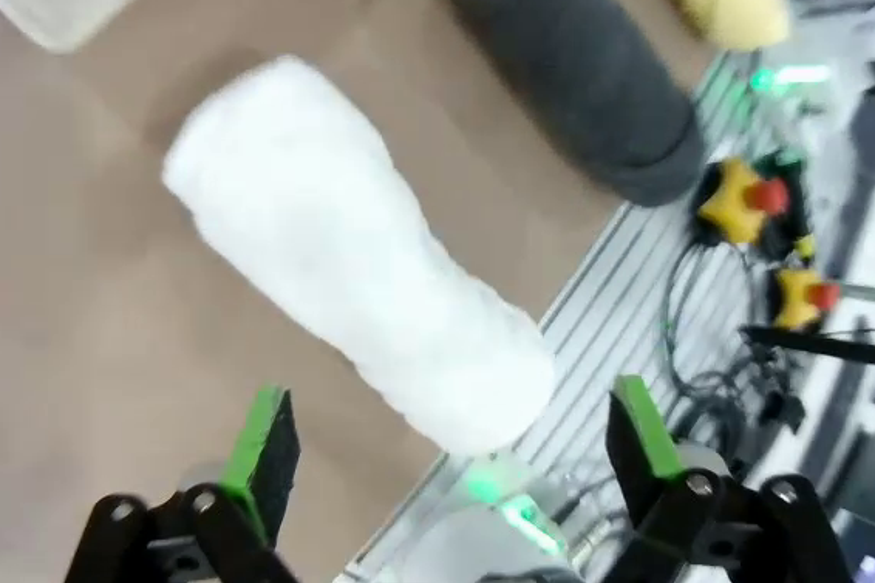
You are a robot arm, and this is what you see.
**Hey, how wide's the white towel at (x=354, y=249) (millimetres)?**
74

**distance camera the white towel at (x=354, y=249)
(Unit: millimetres)**
226

**What is the Euclidean distance between the white towel at (x=354, y=249) and the dark grey towel at (x=578, y=51) (millimetres)?**
163

